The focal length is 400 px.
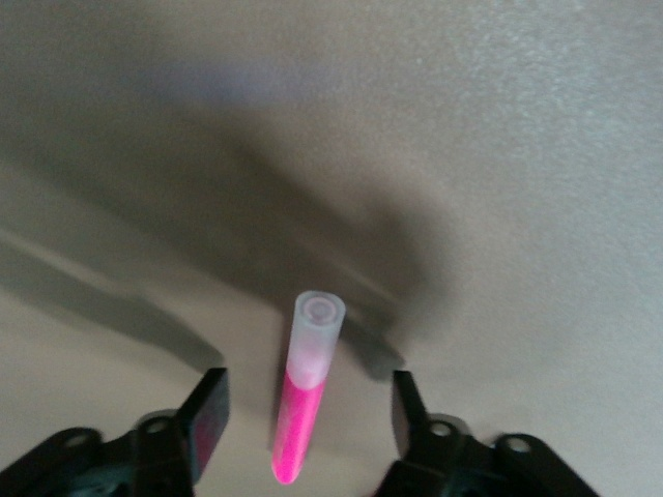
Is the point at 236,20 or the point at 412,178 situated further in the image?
the point at 412,178

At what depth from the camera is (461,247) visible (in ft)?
0.368

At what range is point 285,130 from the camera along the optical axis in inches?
3.61

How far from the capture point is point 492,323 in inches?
5.25

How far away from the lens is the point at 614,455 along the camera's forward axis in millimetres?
194

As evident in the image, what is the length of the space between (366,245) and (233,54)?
59 mm

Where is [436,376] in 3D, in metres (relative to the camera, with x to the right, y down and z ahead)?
(0.040, 0.048, 0.156)

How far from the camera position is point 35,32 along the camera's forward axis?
0.080m

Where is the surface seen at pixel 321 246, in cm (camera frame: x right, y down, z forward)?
(-0.4, -0.2, 11.5)

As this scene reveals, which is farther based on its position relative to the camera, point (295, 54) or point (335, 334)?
point (335, 334)

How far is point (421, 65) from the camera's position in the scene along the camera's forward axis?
8.1 centimetres

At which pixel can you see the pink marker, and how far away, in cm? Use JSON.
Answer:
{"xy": [298, 420], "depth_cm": 16.4}

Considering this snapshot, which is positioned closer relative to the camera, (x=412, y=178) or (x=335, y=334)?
(x=412, y=178)

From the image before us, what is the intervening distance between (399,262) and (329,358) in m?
0.045

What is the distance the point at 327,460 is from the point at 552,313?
0.146m

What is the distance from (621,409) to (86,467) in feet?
0.635

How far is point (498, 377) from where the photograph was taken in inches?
6.09

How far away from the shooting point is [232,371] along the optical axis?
161 mm
